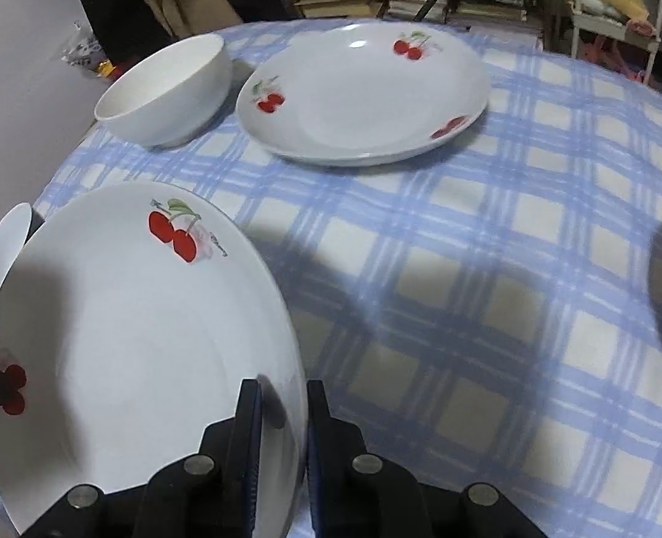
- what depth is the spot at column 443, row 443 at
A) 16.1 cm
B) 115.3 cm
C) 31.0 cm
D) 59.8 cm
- A
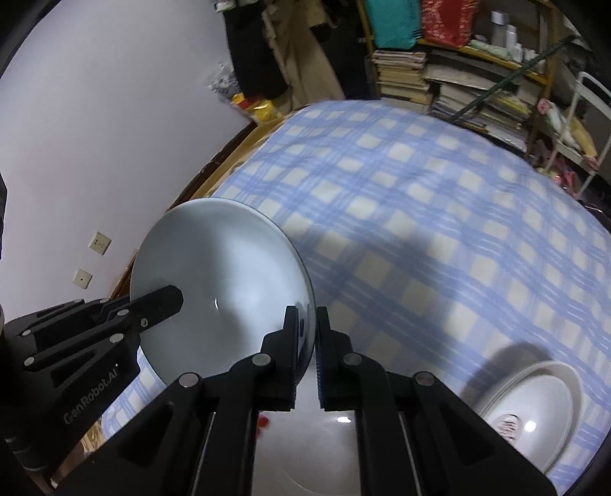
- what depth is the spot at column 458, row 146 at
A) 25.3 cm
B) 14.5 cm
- A
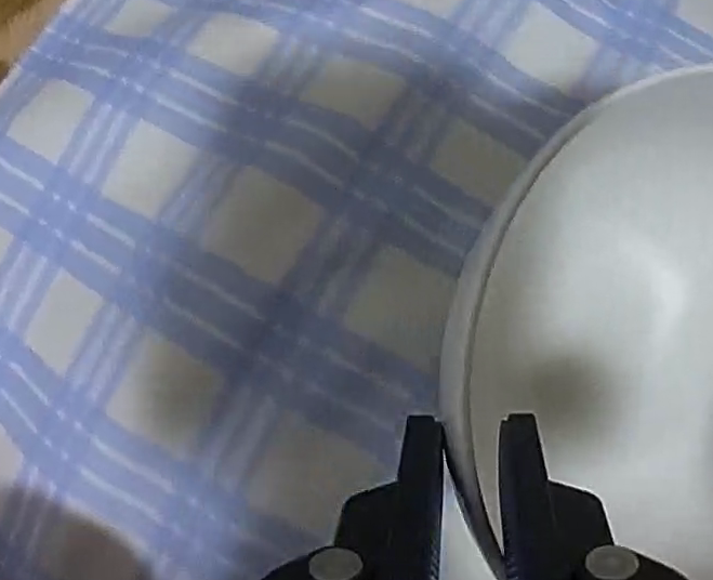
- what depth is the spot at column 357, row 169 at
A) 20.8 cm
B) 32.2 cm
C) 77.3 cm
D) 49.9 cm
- A
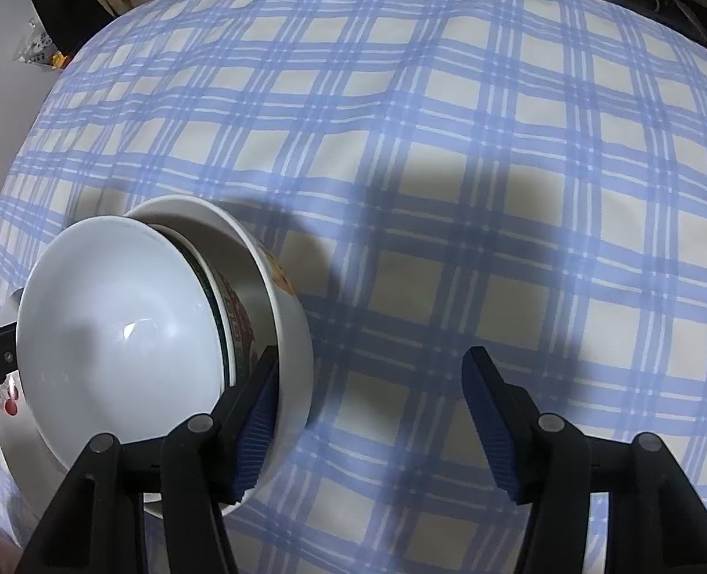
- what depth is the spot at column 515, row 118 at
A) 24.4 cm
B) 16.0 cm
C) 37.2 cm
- B
